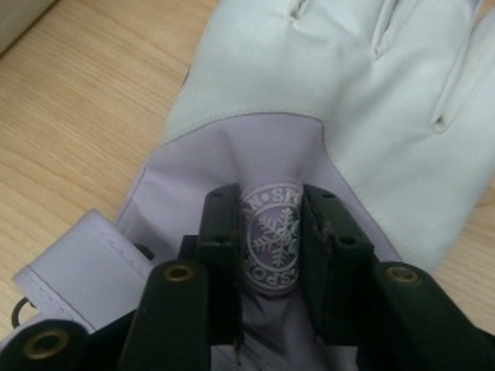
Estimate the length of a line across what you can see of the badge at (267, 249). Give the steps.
Physical span: about 3.0 cm
Opposite edges: (265, 294), (272, 185)
Span in the image = sqrt((272 - 265)^2 + (294 - 185)^2) = 109 px
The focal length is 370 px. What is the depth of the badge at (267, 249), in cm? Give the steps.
Distance = focal length * physical span / span in the image = 370 * 3.0 / 109 = 10.2 cm
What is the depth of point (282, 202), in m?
0.101
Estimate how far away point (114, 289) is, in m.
0.091
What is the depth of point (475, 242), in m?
0.161
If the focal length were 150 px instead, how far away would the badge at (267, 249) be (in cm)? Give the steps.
Distance = focal length * physical span / span in the image = 150 * 3.0 / 109 = 4.1 cm
